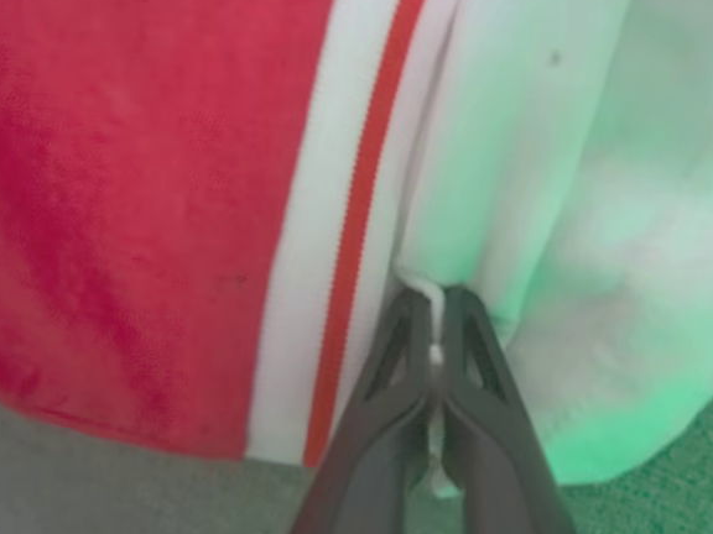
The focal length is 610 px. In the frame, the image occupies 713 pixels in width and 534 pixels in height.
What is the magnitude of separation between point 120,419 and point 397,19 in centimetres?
9.6

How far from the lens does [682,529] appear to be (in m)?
0.097

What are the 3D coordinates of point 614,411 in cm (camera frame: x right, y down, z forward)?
(4.1, 2.3, 9.4)

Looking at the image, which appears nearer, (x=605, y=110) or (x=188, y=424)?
(x=605, y=110)

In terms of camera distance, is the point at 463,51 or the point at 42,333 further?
the point at 42,333

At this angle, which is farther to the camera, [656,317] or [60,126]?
[60,126]

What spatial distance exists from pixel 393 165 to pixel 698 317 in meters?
0.056

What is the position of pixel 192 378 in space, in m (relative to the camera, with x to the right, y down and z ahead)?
(-0.031, 0.021, 0.122)

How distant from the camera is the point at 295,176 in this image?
0.110m

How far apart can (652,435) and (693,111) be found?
2.07 inches

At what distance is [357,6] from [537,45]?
0.031 meters

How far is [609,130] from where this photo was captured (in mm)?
94

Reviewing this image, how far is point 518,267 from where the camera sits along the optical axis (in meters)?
0.101

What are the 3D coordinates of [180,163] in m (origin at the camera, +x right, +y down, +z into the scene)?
(-0.032, -0.019, 0.116)

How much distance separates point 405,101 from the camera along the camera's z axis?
0.101 metres

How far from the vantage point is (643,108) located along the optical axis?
9.2cm

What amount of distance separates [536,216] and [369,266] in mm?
30

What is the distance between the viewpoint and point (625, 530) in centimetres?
10.1

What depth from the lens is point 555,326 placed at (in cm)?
9.9

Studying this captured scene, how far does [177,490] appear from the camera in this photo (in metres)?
0.132
